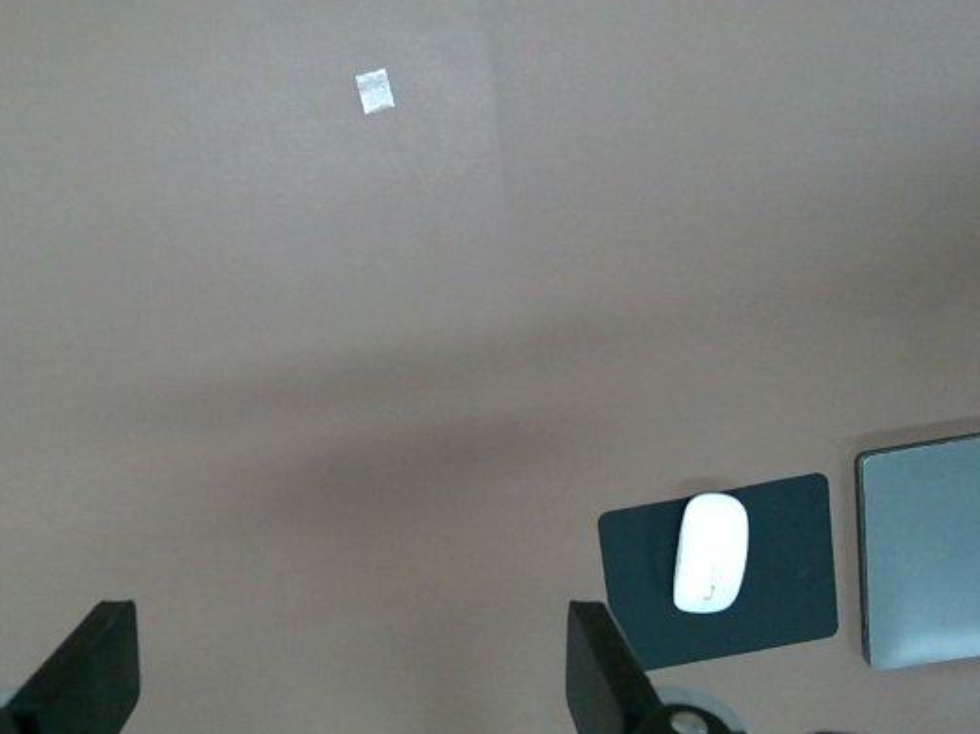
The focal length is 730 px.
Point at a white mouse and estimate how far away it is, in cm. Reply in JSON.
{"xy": [713, 554], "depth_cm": 63.2}
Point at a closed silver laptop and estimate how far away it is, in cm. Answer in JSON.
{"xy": [932, 546], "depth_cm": 64.9}
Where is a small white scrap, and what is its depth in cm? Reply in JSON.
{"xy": [373, 93], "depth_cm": 56.8}
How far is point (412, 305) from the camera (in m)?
0.601
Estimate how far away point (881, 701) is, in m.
0.686
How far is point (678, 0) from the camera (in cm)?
56.0
